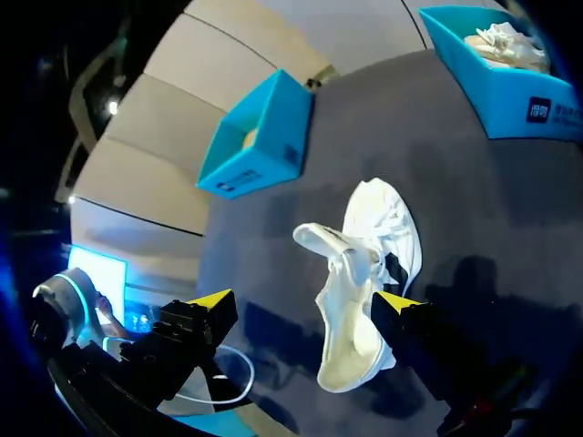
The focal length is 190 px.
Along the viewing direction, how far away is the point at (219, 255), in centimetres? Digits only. 63.6
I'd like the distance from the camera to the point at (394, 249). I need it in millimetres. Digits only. 213
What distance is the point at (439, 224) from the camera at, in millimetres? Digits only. 225
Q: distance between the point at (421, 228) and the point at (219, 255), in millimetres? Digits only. 624
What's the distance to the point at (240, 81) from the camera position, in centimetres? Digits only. 154.8
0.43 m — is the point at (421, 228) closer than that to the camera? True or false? True.
